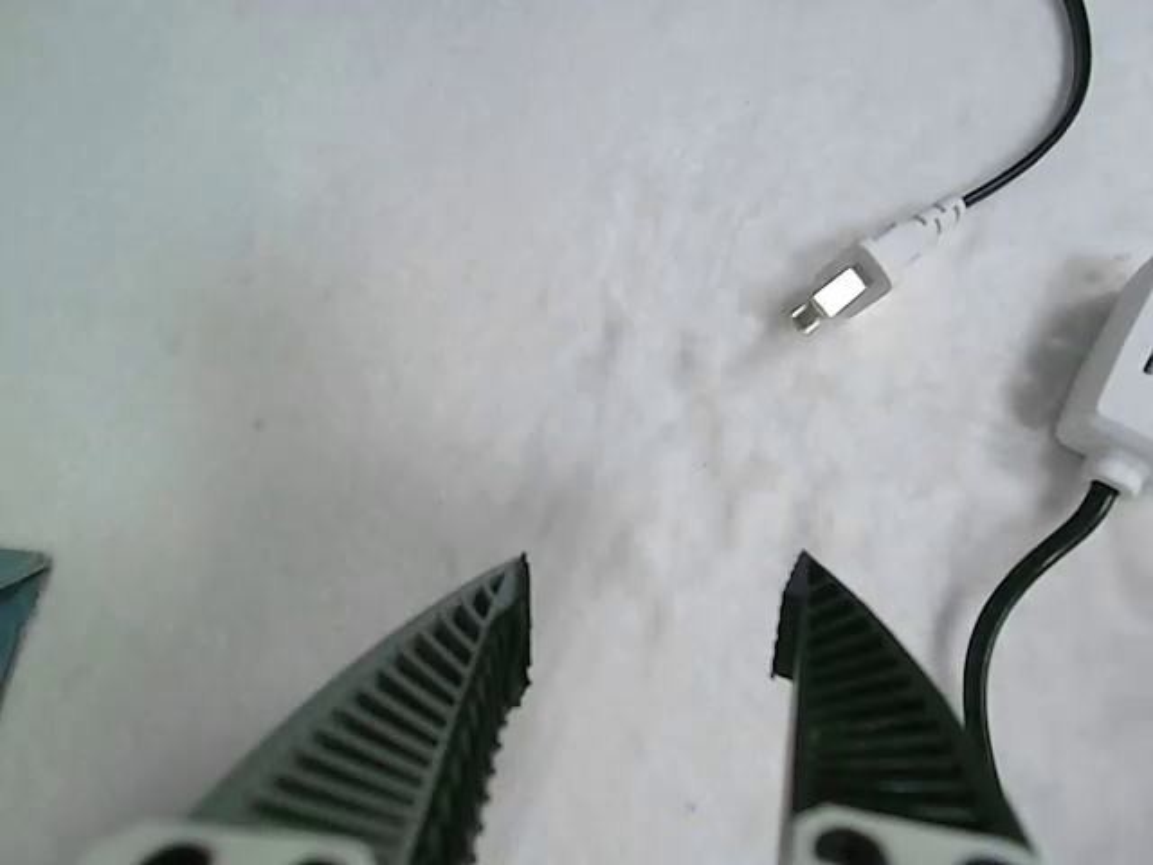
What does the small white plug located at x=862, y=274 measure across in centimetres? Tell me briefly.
Maybe 1.1 cm.

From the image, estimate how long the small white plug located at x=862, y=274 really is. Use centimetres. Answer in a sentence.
I'd say 4.6 cm.

